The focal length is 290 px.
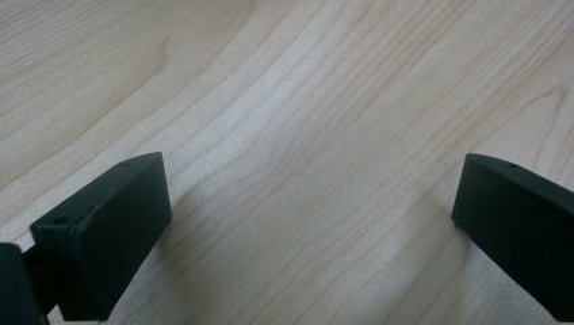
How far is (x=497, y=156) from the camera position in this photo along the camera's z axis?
0.098 meters

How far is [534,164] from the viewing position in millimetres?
97

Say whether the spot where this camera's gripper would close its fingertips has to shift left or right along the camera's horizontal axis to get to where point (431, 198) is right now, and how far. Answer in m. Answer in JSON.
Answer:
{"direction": "right", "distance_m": 0.035}

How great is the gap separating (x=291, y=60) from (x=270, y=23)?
22 mm

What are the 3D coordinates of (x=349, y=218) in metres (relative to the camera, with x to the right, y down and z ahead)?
(0.019, 0.017, 0.088)

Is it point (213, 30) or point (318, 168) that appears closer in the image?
point (318, 168)

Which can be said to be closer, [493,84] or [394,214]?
[394,214]

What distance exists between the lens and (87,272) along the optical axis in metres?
0.053

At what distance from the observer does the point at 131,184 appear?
0.216 feet

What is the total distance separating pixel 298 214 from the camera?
8.8 cm

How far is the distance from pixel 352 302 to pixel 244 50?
0.316 feet

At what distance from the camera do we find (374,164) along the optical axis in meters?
0.096

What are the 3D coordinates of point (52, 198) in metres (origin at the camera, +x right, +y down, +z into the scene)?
(-0.072, 0.011, 0.089)

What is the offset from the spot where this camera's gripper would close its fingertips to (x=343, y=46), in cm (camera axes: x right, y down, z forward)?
(1.2, -5.3, 0.5)

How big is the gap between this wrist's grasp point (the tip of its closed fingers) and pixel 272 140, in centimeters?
2.5

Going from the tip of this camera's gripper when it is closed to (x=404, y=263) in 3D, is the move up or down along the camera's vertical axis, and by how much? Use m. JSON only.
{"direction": "down", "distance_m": 0.022}

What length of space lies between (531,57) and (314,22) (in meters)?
0.088

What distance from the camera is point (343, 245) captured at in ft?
0.277

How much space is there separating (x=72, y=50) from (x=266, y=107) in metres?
0.082

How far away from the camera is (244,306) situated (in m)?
0.078

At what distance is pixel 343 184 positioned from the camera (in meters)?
0.092

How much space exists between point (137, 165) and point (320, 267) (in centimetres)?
5.5

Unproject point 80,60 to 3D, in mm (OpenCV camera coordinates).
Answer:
(-80, -40, 113)

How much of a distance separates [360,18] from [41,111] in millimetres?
128

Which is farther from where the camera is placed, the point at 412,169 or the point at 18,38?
the point at 18,38
